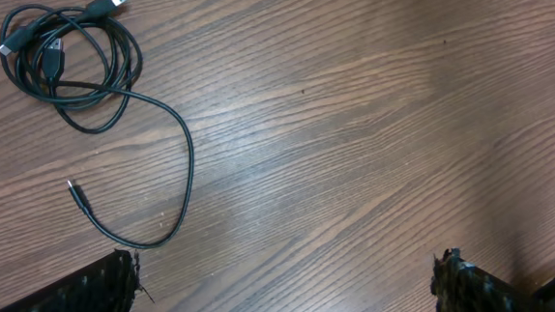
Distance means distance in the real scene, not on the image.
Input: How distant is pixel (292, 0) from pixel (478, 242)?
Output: 15.1 inches.
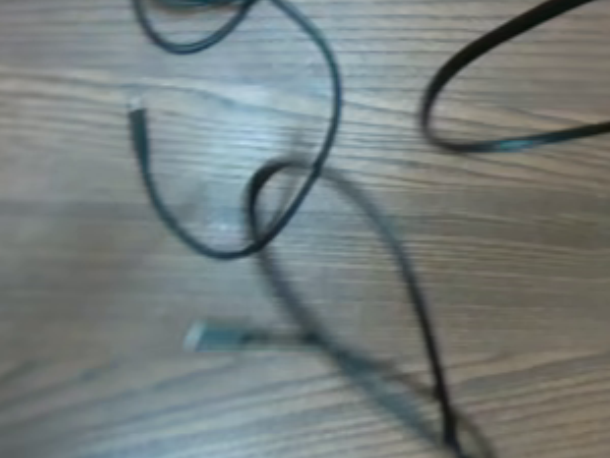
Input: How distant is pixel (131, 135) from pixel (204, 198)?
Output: 2.1 inches.
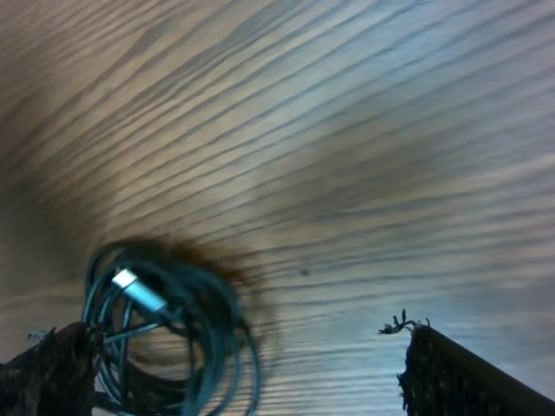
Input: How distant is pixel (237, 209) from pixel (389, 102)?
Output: 3.6 inches.
